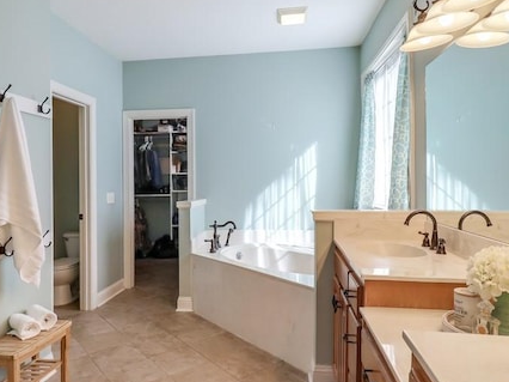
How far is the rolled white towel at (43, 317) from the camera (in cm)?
202.1
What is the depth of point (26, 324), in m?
1.904
